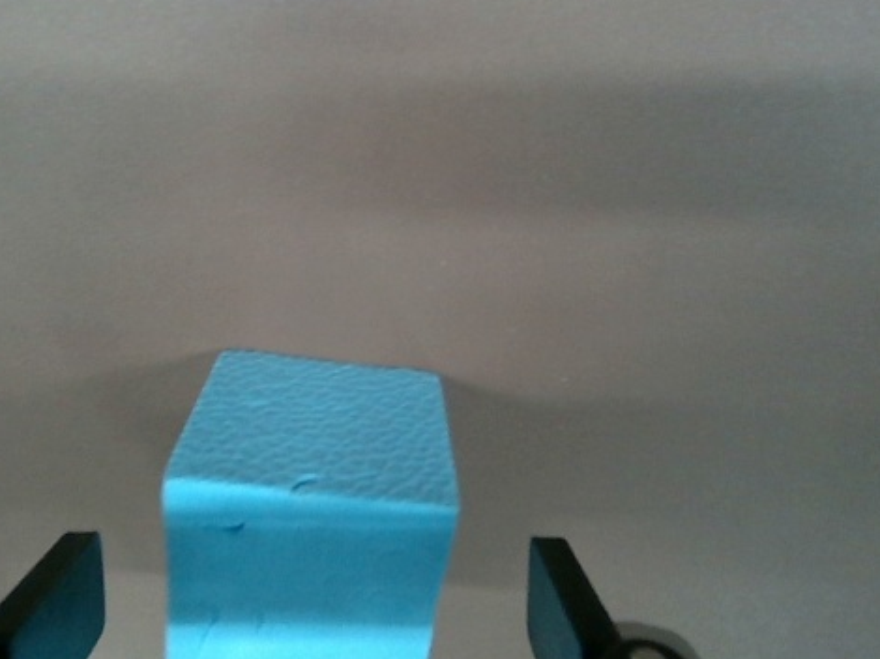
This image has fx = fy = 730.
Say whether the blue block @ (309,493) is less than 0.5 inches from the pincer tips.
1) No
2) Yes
1
